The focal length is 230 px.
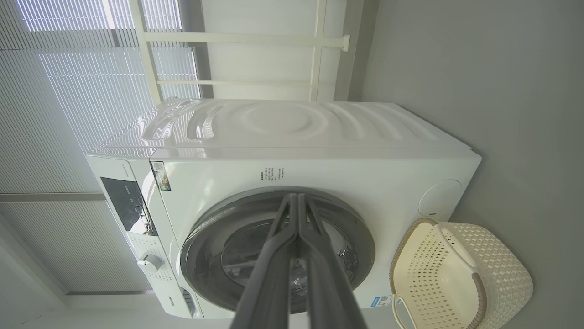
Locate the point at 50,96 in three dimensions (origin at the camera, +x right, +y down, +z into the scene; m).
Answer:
(-1.502, -0.536, 1.343)

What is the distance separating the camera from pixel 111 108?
1406 millimetres

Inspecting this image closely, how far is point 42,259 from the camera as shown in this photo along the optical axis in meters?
1.942

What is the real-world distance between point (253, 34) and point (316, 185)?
1107mm

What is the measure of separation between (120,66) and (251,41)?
804 millimetres

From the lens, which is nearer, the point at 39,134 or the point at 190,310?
the point at 190,310

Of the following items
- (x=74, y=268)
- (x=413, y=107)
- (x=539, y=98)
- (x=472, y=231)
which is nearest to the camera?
(x=539, y=98)

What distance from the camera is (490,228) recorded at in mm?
483

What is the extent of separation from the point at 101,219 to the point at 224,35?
5.560ft

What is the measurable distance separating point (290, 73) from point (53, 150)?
172.5 cm

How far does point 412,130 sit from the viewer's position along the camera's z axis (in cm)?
60.8

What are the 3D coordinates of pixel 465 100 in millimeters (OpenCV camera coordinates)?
(438, -203, 544)

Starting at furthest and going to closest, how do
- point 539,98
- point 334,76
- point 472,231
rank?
1. point 334,76
2. point 472,231
3. point 539,98

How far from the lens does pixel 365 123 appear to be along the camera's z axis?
635 mm

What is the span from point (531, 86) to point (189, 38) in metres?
1.335

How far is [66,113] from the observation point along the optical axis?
4.594 feet

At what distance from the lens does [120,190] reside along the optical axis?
0.460 meters

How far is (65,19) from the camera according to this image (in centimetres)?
115.7

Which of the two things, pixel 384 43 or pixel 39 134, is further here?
pixel 39 134

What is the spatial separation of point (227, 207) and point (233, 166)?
0.084 meters

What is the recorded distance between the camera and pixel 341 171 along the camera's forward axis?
0.461 m

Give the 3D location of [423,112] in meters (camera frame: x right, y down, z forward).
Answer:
(0.425, -0.222, 0.704)

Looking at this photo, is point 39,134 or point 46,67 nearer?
point 46,67
